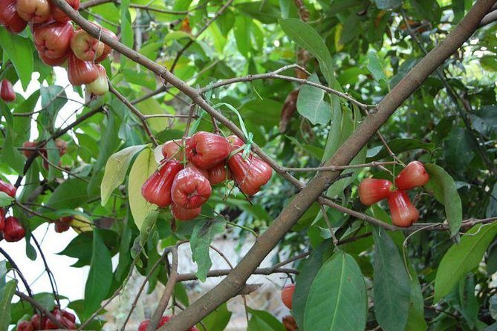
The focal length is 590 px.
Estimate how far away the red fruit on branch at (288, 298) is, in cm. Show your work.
Endpoints: (292, 284), (289, 309)
True size ≈ 3.6 cm
Size in the image = √((292 − 289)² + (309 − 284)²) = 25 px
Depth = focal length × true size ÷ size in the image = 590 × 3.6 ÷ 25 = 85.0 cm
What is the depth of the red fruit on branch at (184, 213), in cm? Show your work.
Endpoints: (171, 208), (201, 212)
True size ≈ 3.2 cm
Size in the image = √((201 − 171)² + (212 − 208)²) = 30 px
Depth = focal length × true size ÷ size in the image = 590 × 3.2 ÷ 30 = 62.9 cm
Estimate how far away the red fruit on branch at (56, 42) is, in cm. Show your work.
Endpoints: (33, 35), (72, 35)
True size ≈ 4.2 cm
Size in the image = 72 − 33 = 39 px
Depth = focal length × true size ÷ size in the image = 590 × 4.2 ÷ 39 = 63.5 cm
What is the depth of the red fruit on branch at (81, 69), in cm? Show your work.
Endpoints: (72, 54), (72, 85)
True size ≈ 3.5 cm
Size in the image = 85 − 54 = 31 px
Depth = focal length × true size ÷ size in the image = 590 × 3.5 ÷ 31 = 66.6 cm
